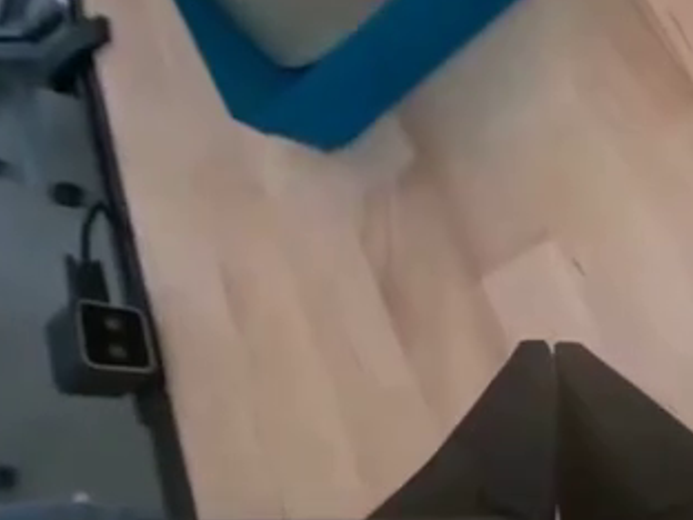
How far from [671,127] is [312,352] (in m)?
0.219

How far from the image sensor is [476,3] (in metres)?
0.368

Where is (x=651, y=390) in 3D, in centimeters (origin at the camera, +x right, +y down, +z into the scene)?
(13.2, 5.7, 29.4)

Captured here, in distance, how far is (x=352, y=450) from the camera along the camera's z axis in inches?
14.68

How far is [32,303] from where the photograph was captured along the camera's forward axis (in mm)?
1947

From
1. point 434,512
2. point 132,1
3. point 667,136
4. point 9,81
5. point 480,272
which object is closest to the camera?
point 434,512

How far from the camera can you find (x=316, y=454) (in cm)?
38.4

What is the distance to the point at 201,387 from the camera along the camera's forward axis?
1.444 feet

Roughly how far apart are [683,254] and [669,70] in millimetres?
92

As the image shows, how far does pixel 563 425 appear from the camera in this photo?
0.080 meters

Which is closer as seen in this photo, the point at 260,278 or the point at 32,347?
the point at 260,278

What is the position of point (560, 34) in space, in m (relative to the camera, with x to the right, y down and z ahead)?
(0.111, -0.118, 0.360)

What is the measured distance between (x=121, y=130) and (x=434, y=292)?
0.937 ft

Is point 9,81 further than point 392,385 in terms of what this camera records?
Yes

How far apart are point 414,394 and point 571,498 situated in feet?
0.910

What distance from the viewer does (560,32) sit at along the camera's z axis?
360 mm

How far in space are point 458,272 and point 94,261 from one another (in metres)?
0.247

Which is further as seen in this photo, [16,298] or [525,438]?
[16,298]

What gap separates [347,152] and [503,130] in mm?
96

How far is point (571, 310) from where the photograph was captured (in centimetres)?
32.3

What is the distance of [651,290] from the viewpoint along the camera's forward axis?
304 millimetres

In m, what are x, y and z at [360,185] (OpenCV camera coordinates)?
(0.010, -0.042, 0.410)

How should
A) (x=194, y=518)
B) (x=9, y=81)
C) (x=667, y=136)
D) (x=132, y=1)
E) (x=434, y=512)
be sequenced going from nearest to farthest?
(x=434, y=512), (x=667, y=136), (x=194, y=518), (x=132, y=1), (x=9, y=81)
